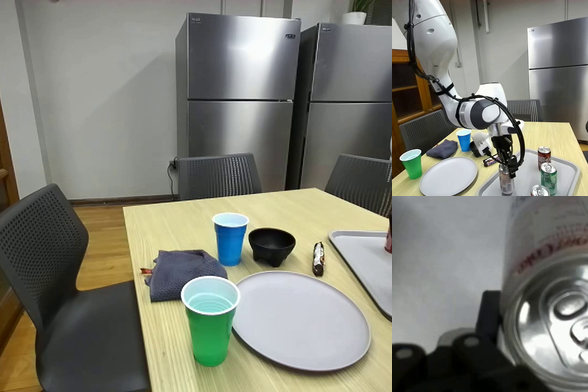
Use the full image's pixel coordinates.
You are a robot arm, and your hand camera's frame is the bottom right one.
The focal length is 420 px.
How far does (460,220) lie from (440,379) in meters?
0.144

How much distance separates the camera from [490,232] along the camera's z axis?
243mm

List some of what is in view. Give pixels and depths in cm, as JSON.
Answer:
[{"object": "silver can", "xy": [584, 294], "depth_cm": 13.5}]

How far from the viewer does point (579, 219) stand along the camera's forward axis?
5.96 inches

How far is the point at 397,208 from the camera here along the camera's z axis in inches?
9.46

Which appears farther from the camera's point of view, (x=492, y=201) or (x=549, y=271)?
(x=492, y=201)

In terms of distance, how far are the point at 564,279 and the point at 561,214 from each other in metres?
0.035

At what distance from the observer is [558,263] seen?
132 millimetres

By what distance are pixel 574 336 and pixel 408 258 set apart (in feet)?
0.466

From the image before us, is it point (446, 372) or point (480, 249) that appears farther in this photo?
point (480, 249)

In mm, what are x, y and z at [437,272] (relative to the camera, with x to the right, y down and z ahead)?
(-32, -13, 259)

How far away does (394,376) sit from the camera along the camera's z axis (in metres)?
0.107

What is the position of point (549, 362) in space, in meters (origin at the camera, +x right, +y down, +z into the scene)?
(0.021, 0.024, 0.146)

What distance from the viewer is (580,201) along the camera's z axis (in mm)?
166

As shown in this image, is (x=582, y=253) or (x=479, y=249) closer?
(x=582, y=253)

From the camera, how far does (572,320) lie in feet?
0.457

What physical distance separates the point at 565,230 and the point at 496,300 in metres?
0.035

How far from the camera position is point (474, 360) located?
0.111 metres
